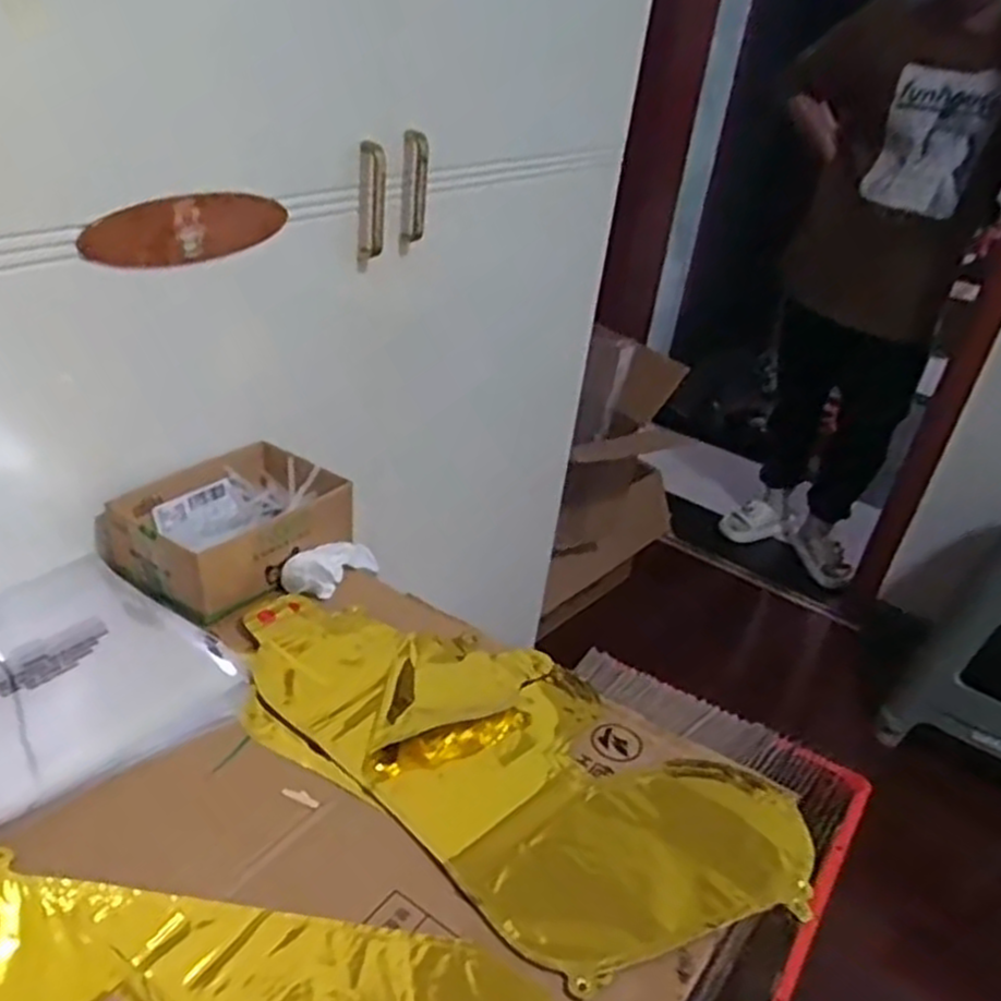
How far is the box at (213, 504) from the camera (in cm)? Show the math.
Opposite edges: (123, 577), (348, 479)
Actual size ≈ 22.6 cm
Size in the image = √((348 - 123)² + (577 - 479)²) = 245 px
Focal length ≈ 840 px
Distance from the camera = focal length × actual size / size in the image = 840 × 22.6 / 245 = 77.5 cm
